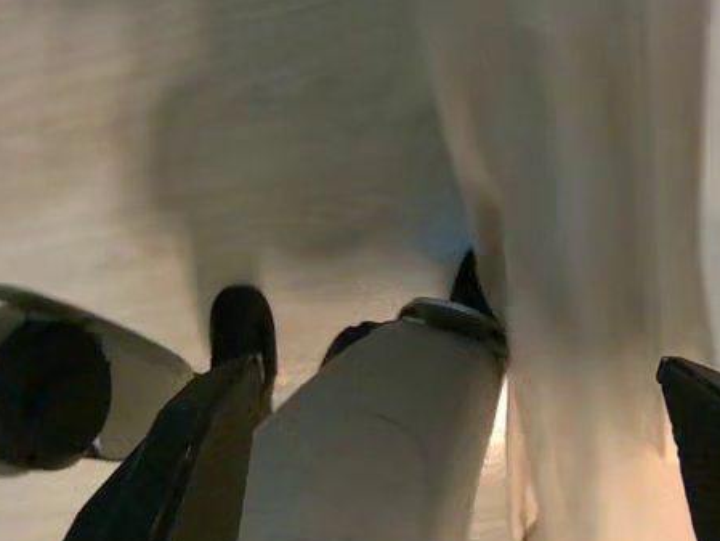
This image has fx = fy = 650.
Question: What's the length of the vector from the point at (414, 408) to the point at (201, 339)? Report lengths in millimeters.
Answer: Roughly 516 millimeters.

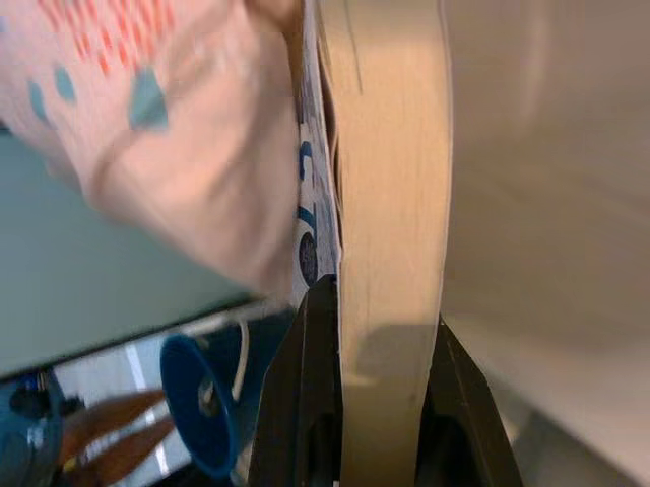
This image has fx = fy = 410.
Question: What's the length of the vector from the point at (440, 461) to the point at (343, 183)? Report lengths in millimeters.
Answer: Roughly 48 millimeters.

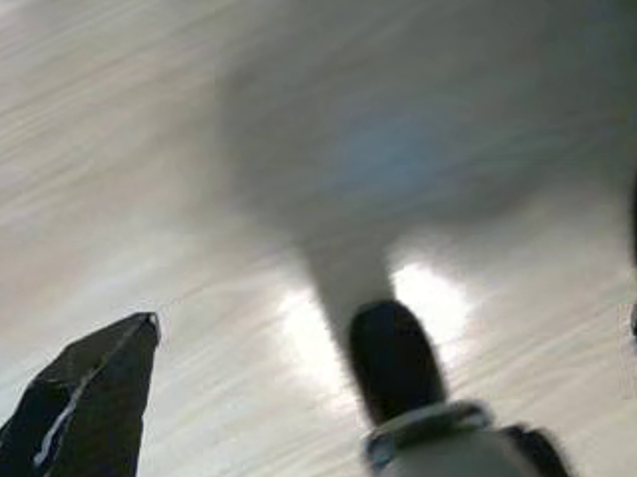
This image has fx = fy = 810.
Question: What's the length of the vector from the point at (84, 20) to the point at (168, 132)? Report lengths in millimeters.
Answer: Roughly 107 millimeters.

